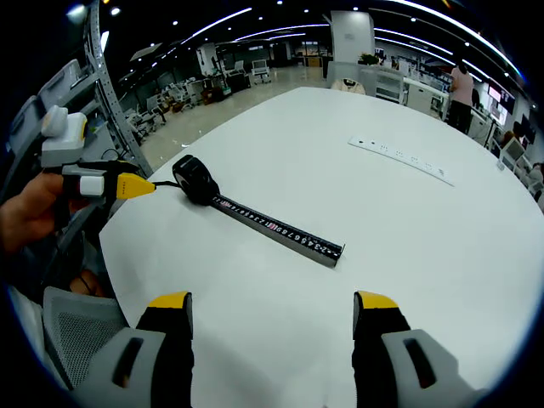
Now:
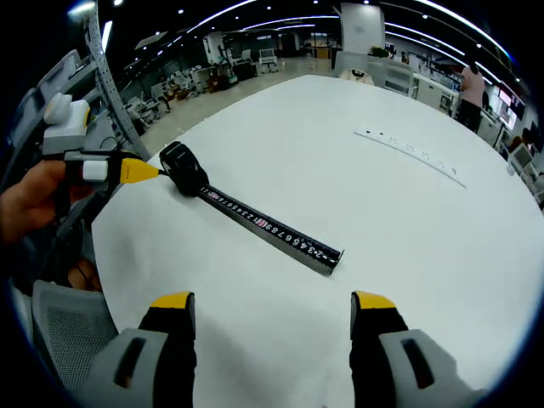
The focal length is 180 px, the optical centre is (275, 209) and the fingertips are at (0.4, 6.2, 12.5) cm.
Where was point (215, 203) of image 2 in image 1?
[228, 211]
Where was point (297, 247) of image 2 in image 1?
[305, 245]
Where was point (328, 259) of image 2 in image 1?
[332, 253]
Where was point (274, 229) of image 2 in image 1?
[284, 230]
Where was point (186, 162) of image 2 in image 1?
[200, 174]
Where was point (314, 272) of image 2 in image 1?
[319, 265]
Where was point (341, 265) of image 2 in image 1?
[344, 257]
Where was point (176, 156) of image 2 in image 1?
[190, 169]
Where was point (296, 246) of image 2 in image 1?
[304, 244]
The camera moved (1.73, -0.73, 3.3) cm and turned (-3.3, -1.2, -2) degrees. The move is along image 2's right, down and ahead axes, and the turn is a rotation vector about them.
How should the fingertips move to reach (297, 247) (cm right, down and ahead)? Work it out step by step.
Match in image 1: (305, 245)
Lens distortion: small
Without the rotation = (305, 245) rotated by (3.3, 1.2, 2) degrees = (307, 236)
Shift in y = 236 - 247 = -11 px
Pixels from centre = 236 - 209 = 27 px
Depth = (focal length * move down - pixels from centre * move ahead) / shift = (180 * (-0.73) - 27 * 3.3) / (-11) = (-131.4 - 89.1) / (-11) = -220.5 / (-11) = 20.0 cm
Right of the camera ~ 2.4 cm
Down from the camera ~ 4.4 cm
From the fingertips = (right, down, depth) - fingertips = (2.4, 4.4, 20.0) - (0.4, 6.2, 12.5) = (2.0, -1.8, 7.5) cm
Between the fingers? no
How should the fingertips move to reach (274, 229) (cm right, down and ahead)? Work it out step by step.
Match in image 1: (284, 230)
Lens distortion: small
Without the rotation = (284, 230) rotated by (3.3, 1.2, 2) degrees = (287, 220)
Shift in x = 287 - 274 = 13 px
Pixels from centre = 287 - 275 = 12 px
Depth = (focal length * move right - pixels from centre * move ahead) / shift = (180 * 1.73 - 12 * 3.3) / 13 = (311.4 - 39.6) / 13 = 271.8 / 13 = 20.9 cm
Right of the camera = (x - centre x) * depth / focal length = (274 - 275) * 20.9 / 180 = -0.1 cm
Down from the camera = (y - centre y) * depth / focal length = (229 - 209) * 20.9 / 180 = 2.3 cm
From the fingertips = (right, down, depth) - fingertips = (-0.1, 2.3, 20.9) - (0.4, 6.2, 12.5) = (-0.5, -3.9, 8.4) cm
Between the fingers? no
